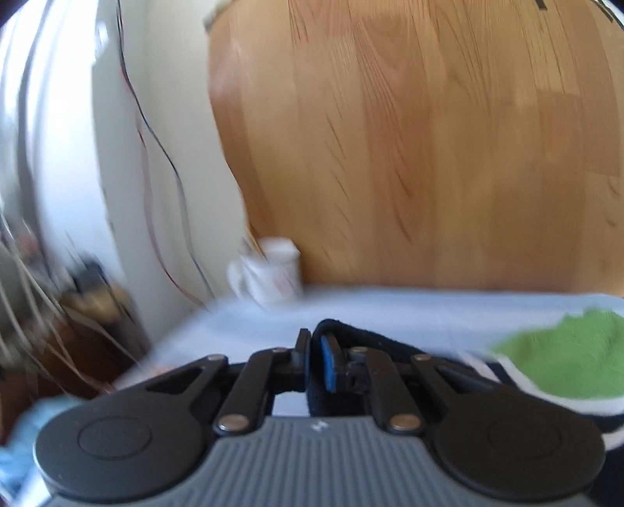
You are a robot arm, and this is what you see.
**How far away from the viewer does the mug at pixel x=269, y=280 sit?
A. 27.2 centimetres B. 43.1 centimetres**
B

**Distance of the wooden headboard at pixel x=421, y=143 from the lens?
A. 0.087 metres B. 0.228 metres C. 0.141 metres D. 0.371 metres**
D

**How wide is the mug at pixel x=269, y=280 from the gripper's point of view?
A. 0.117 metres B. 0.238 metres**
A

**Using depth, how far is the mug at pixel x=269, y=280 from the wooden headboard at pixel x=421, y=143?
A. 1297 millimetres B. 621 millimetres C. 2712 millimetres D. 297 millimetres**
D

